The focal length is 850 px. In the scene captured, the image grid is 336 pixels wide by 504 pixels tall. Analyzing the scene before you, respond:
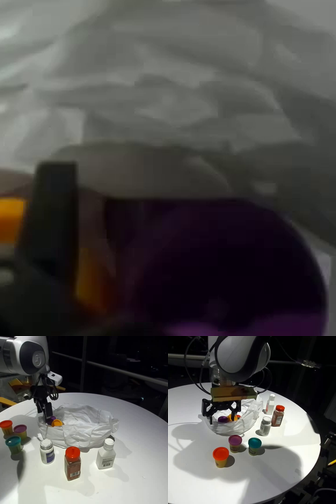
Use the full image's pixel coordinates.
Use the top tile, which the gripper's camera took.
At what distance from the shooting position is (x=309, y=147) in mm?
166

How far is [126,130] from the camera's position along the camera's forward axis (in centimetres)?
15.9

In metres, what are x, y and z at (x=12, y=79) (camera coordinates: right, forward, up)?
(-0.028, 0.152, 0.016)

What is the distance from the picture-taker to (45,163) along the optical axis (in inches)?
5.99

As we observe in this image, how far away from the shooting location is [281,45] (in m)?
0.166

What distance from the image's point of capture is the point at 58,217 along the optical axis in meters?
0.135

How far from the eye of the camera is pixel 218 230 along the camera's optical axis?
168 mm

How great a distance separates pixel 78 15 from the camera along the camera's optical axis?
0.159 meters

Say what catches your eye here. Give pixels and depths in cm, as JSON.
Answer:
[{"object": "purple pot", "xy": [230, 286], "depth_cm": 17.1}]

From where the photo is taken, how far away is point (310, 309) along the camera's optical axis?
0.178m

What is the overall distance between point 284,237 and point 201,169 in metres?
0.022

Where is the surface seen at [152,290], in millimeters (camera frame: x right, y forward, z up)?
(-3, 169, -23)
